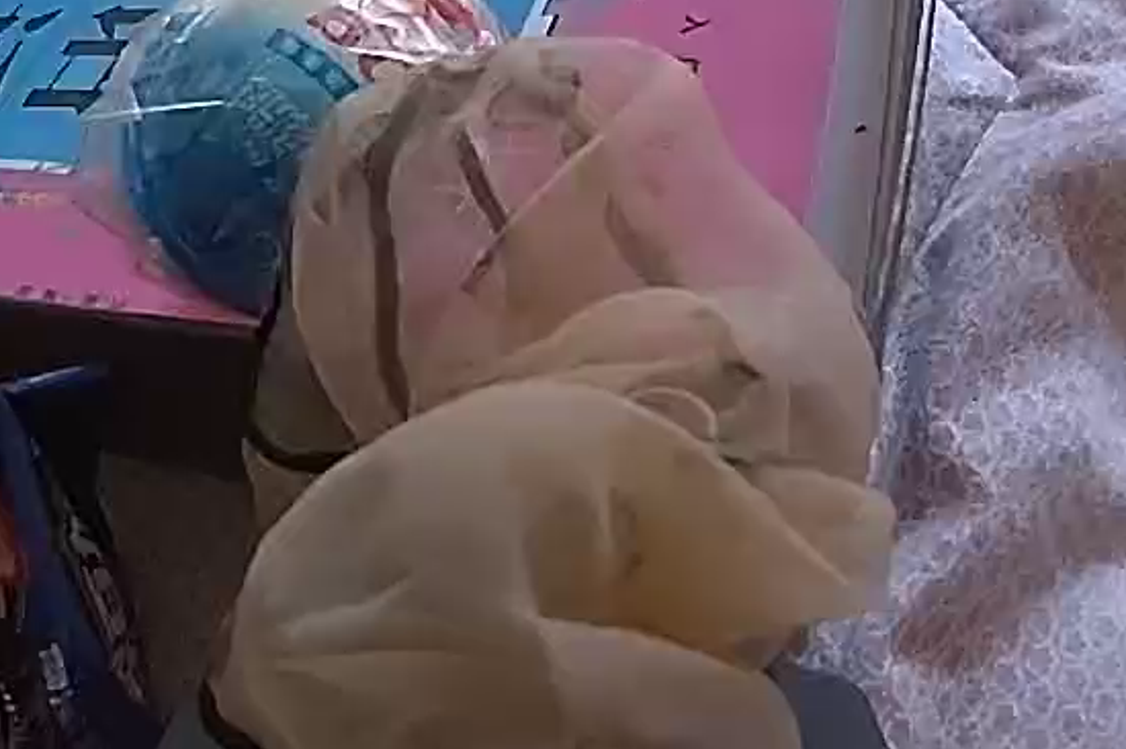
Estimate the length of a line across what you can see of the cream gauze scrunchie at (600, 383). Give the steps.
True size ≈ 3.8 cm
Opposite edges: (262, 541), (794, 636)
Apparent size = sqrt((794 - 262)^2 + (636 - 541)^2) = 540 px
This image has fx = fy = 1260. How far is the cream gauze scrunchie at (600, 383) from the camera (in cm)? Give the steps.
Distance from the camera = focal length * true size / apparent size = 1260 * 3.8 / 540 = 8.9 cm
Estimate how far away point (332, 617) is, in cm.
8.1
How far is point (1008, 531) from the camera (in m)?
0.152
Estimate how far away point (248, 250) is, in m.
0.157
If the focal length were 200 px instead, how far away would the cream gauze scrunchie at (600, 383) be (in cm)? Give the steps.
Distance from the camera = focal length * true size / apparent size = 200 * 3.8 / 540 = 1.4 cm
